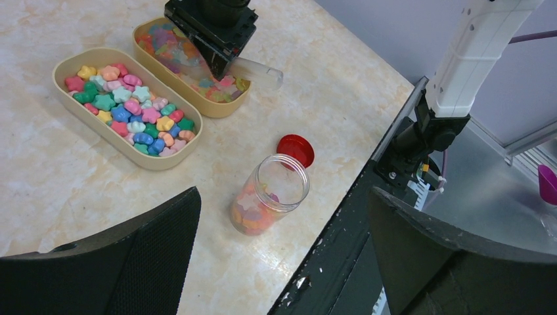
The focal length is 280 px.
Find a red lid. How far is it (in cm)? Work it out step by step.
Pixel: (295, 147)
Edge pixels: (280, 140), (314, 158)
Size in pixels = sqrt((314 - 280)**2 + (158 - 140)**2) = 38 px
Actual size ~ 6.4 cm
Depth = focal length * actual size / size in pixels = 280 * 6.4 / 38 = 47.2 cm
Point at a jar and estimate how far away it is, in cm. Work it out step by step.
Pixel: (275, 189)
Edge pixels: (249, 177), (286, 214)
Size in pixels = sqrt((286 - 249)**2 + (214 - 177)**2) = 52 px
Actual size ~ 5.7 cm
Depth = focal length * actual size / size in pixels = 280 * 5.7 / 52 = 30.7 cm
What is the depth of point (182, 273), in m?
0.122
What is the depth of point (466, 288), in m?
0.068
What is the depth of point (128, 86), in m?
0.394
